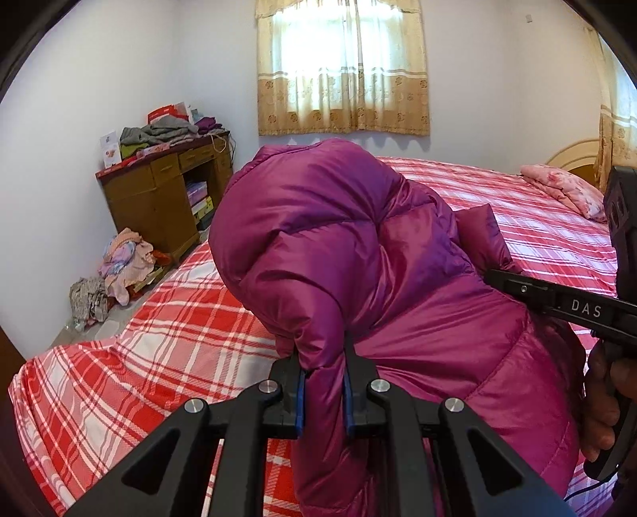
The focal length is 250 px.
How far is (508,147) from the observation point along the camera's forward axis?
1612 mm

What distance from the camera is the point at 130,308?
1150 mm

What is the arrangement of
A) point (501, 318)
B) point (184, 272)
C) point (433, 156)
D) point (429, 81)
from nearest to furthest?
point (501, 318) < point (184, 272) < point (429, 81) < point (433, 156)

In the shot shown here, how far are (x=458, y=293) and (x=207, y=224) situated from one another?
2.156 metres

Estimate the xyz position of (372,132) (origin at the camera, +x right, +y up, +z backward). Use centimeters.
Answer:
(45.6, 125.5, -188.3)

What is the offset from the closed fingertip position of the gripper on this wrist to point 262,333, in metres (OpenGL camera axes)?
(-0.068, -0.034, -0.142)

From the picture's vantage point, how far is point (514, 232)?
1.578 feet

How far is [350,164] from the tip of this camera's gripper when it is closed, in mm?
105

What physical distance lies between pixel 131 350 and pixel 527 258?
0.722 m

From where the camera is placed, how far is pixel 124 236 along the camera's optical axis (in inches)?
47.99

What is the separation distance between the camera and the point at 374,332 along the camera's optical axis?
0.129 m

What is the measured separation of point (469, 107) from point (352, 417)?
8.200 ft

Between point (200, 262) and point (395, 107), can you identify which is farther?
point (395, 107)

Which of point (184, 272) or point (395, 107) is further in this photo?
point (395, 107)

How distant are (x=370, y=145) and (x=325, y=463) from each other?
229.0cm

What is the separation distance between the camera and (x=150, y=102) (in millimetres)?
1384

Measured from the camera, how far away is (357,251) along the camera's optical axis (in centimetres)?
12.7

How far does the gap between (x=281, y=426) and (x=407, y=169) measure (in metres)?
1.102

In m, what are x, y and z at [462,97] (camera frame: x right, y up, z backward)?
(1.258, 1.575, -1.479)

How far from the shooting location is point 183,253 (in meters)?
1.523

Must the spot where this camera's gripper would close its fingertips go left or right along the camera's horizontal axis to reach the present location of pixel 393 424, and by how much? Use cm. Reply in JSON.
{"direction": "right", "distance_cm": 2.0}

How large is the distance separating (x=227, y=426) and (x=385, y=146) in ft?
7.572

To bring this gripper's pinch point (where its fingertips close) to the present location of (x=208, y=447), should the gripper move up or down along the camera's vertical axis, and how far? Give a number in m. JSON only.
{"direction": "down", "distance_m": 0.018}

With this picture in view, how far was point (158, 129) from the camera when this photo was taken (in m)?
1.283

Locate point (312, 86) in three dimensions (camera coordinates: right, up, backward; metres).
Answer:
(-0.073, 1.593, -1.641)

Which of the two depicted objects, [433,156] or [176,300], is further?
[433,156]

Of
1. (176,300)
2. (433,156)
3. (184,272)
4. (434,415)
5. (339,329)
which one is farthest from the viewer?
(433,156)
